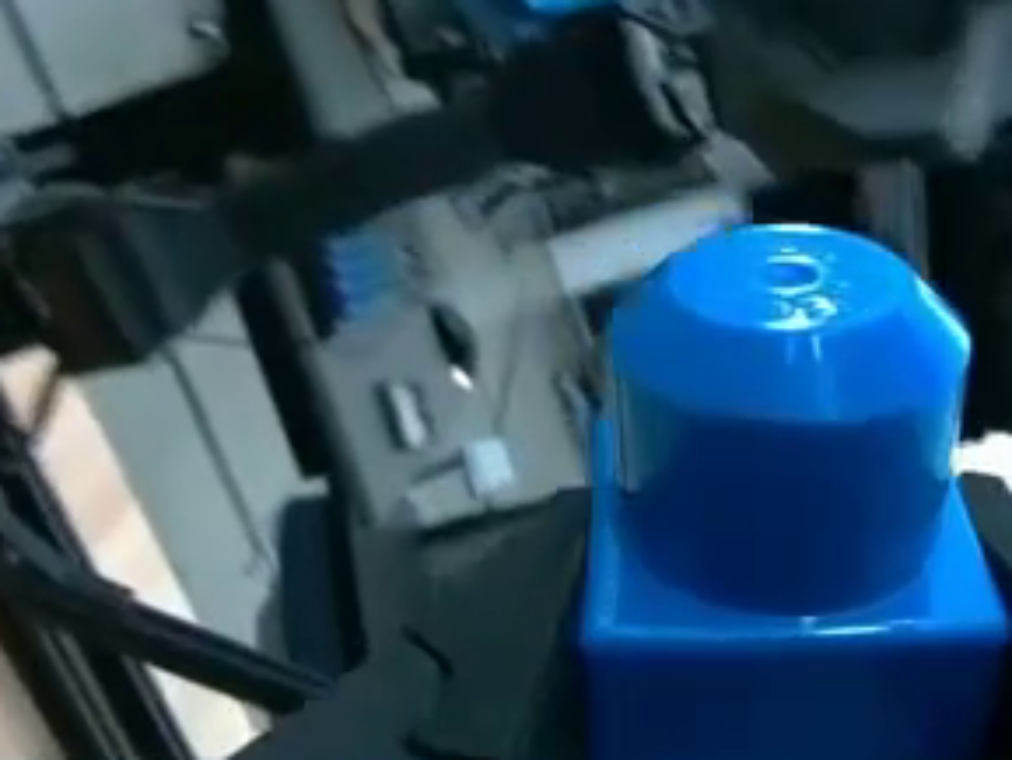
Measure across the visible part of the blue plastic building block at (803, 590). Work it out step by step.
True span ≈ 2.9 cm
Edge pixels: (586, 590), (992, 590)
Apparent span = 992 - 586 = 406 px
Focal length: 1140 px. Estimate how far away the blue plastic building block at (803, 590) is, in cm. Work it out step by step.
Depth = focal length * true span / apparent span = 1140 * 2.9 / 406 = 8.1 cm
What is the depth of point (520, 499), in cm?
233.4
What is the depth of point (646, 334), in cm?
7.7
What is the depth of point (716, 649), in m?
0.07
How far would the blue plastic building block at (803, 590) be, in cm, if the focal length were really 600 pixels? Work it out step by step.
Depth = focal length * true span / apparent span = 600 * 2.9 / 406 = 4.3 cm
